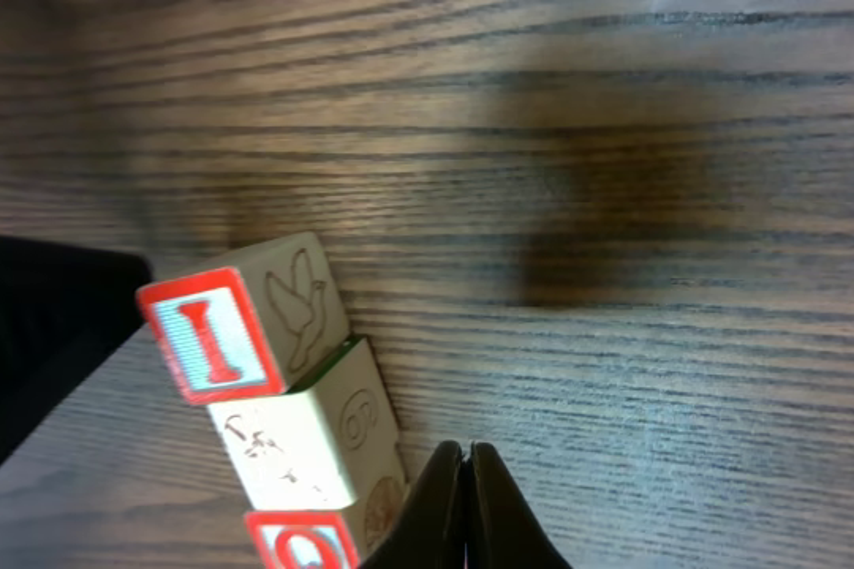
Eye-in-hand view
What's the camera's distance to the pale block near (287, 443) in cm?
11.5
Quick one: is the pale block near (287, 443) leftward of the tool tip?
Yes
